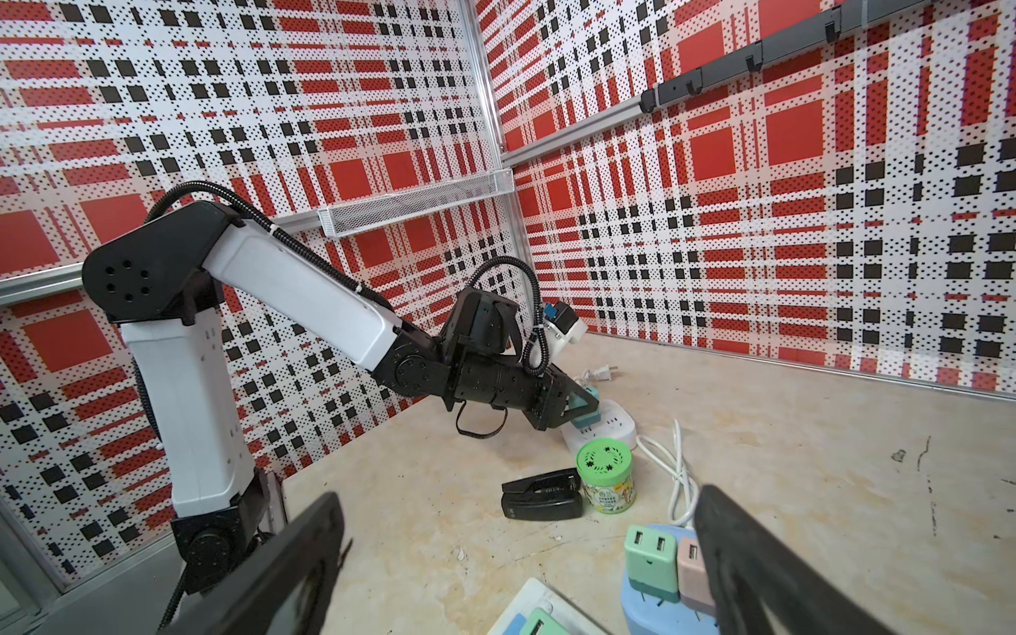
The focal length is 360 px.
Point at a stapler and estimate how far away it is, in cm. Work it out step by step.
Location: (545, 497)
Endpoints: (501, 503), (580, 491)
Size in the image = √((580 − 501)² + (503 − 491)²) = 80 px
Actual size ≈ 9.9 cm
Distance from the camera = focal length × actual size / size in the image = 360 × 9.9 / 80 = 44.5 cm
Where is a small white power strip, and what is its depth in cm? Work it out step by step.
Location: (615, 426)
Endpoints: (562, 431), (633, 422)
Size in the image = √((633 − 562)² + (431 − 422)²) = 72 px
Actual size ≈ 10.4 cm
Distance from the camera = focal length × actual size / size in the image = 360 × 10.4 / 72 = 52.0 cm
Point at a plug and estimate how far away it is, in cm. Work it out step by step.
Location: (651, 547)
Endpoints: (626, 564), (676, 563)
Size in the image = √((676 − 626)² + (564 − 563)²) = 50 px
Actual size ≈ 4.1 cm
Distance from the camera = focal length × actual size / size in the image = 360 × 4.1 / 50 = 29.5 cm
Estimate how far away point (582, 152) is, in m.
0.797
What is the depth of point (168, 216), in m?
0.308
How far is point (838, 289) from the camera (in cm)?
55.9
